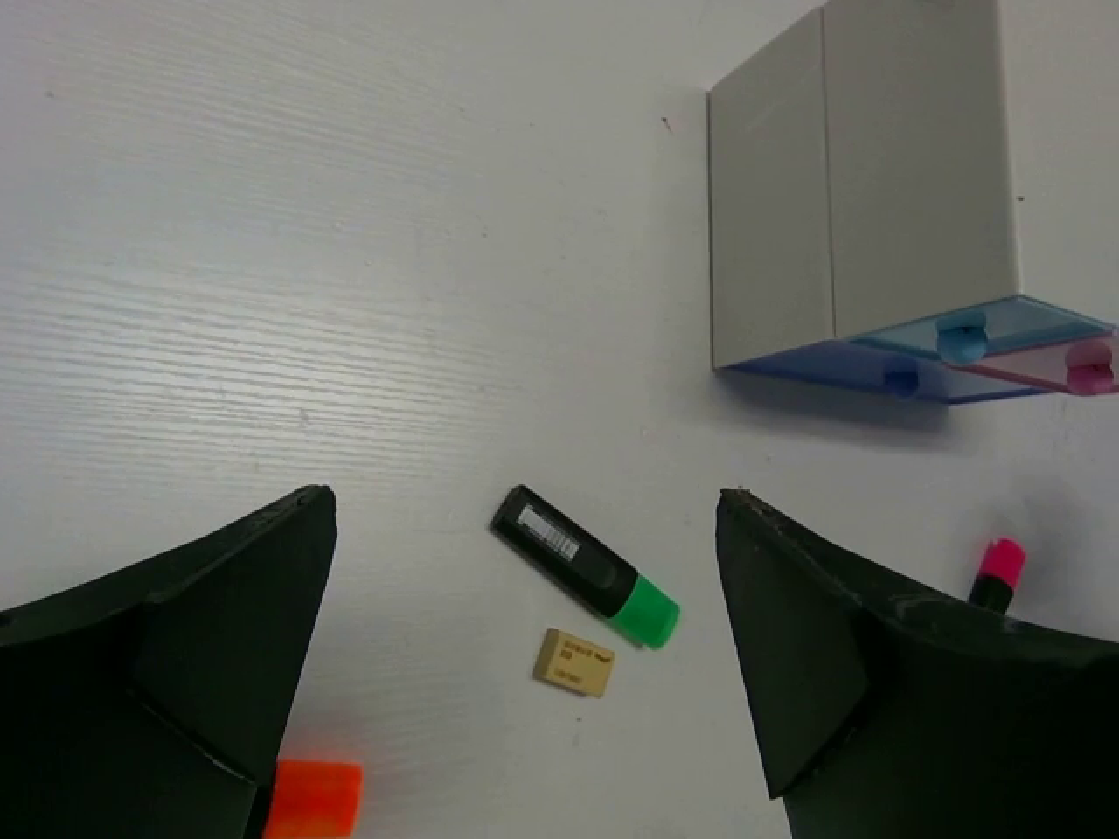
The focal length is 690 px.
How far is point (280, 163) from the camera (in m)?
0.283
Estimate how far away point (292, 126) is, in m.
0.287
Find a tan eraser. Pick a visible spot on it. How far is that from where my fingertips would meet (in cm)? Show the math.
Where the fingertips would meet: at (521, 503), depth ~ 14.9 cm
Tan eraser: at (577, 665), depth ~ 31.0 cm
Ahead = object depth - fingertip depth = 31.0 - 14.9 = 16.1 cm
Right of the fingertips ~ 2.0 cm
Down from the fingertips ~ 9.1 cm
Total distance = sqrt(ahead**2 + right**2 + down**2) = sqrt(16.1**2 + 2.0**2 + 9.1**2) = 18.6 cm
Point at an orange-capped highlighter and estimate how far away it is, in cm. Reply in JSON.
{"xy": [317, 796], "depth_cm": 25.0}
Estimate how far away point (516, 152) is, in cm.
33.9
